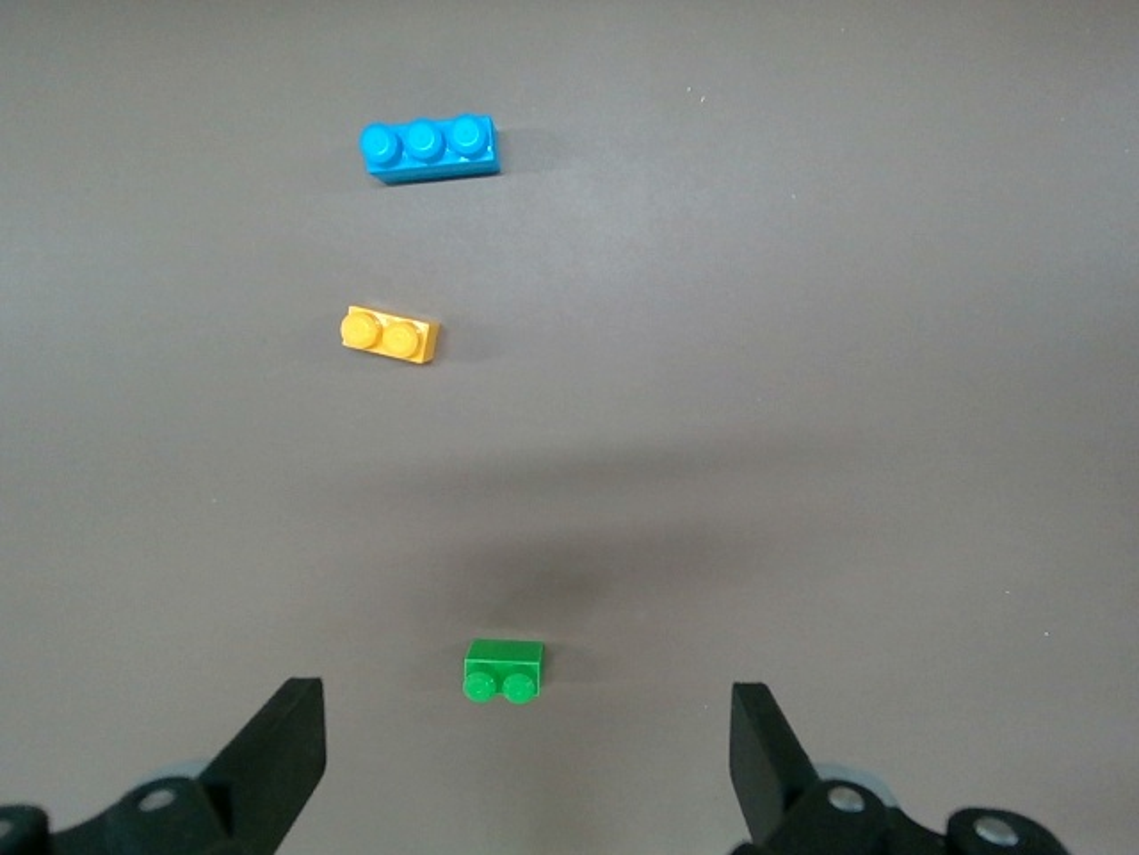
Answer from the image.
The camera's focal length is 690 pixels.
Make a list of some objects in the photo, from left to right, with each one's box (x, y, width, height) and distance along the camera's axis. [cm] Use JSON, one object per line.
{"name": "yellow toy brick", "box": [340, 306, 100, 57], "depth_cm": 51.1}
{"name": "blue toy brick", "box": [359, 114, 141, 69], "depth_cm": 48.7}
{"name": "green toy brick", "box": [464, 639, 81, 65], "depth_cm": 56.3}

